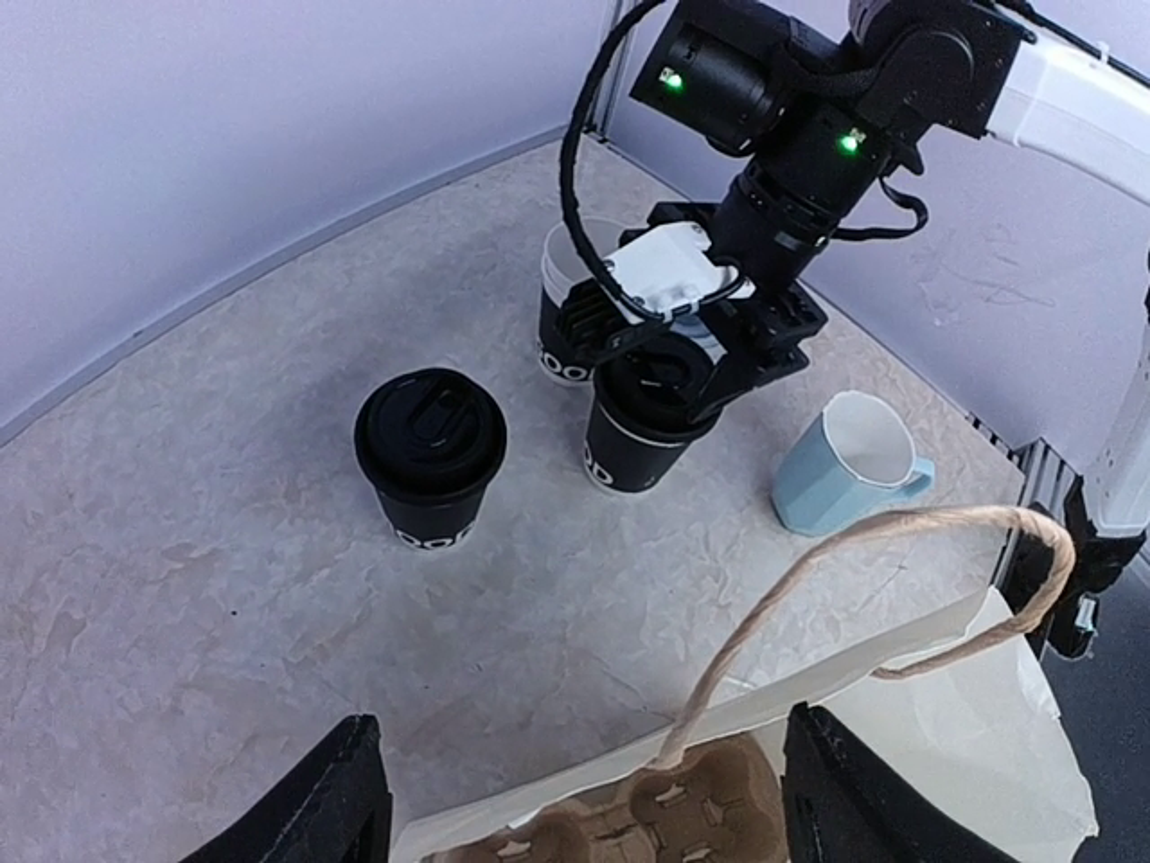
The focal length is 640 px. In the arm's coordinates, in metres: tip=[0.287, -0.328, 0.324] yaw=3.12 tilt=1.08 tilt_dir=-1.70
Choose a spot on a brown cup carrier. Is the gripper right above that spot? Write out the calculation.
Brown cup carrier: at (719, 813)
Where the gripper would land: (485, 801)
Offset right in the image ≈ 0.154 m
Offset up in the image ≈ -0.012 m
Image right, in the arm's axes = (cos(yaw), sin(yaw)) = (cos(3.12), sin(3.12)) = (-1.000, 0.022)
Image up, in the arm's axes = (-sin(yaw), cos(yaw)) = (-0.022, -1.000)
Move = offset right * image right + offset up * image up = 0.154 * (-1.000, 0.022) + (-0.012) * (-0.022, -1.000) = (-0.154, 0.015) m
Goal = tip + move = (0.287, -0.328) + (-0.154, 0.015) = (0.133, -0.313) m
Length of the move = sqrt((-0.154)^2 + 0.015^2) = 0.155 m
Lined up (within 0.02 m)? 0.155 >= 0.02, so no
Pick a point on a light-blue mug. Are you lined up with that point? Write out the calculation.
Light-blue mug: at (845, 471)
Where the gripper would land: (485, 801)
Offset right in the image ≈ 0.225 m
Offset up in the image ≈ 0.197 m
Image right, in the arm's axes = (cos(yaw), sin(yaw)) = (cos(3.12), sin(3.12)) = (-1.000, 0.022)
Image up, in the arm's axes = (-sin(yaw), cos(yaw)) = (-0.022, -1.000)
Move = offset right * image right + offset up * image up = 0.225 * (-1.000, 0.022) + 0.197 * (-0.022, -1.000) = (-0.229, -0.192) m
Goal = tip + move = (0.287, -0.328) + (-0.229, -0.192) = (0.058, -0.520) m
Length of the move = sqrt((-0.229)^2 + (-0.192)^2) = 0.299 m
Lined up (within 0.02 m)? 0.299 >= 0.02, so no
